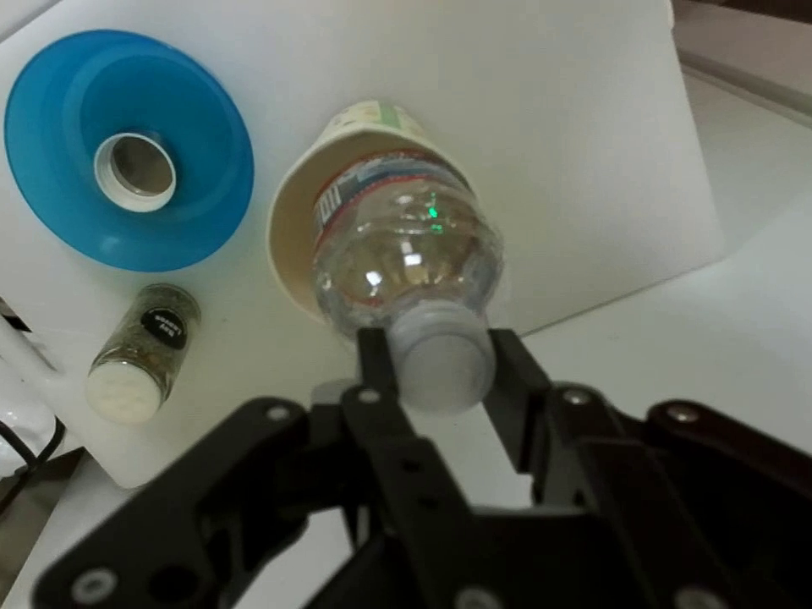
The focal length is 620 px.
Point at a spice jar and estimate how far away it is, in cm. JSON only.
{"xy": [148, 350], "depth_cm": 33.1}
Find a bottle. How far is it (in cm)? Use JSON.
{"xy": [405, 246], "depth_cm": 18.3}
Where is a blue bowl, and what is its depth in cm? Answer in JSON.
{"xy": [53, 170], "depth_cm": 32.4}
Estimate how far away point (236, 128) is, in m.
0.32
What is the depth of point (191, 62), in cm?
30.8
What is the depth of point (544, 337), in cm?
38.5
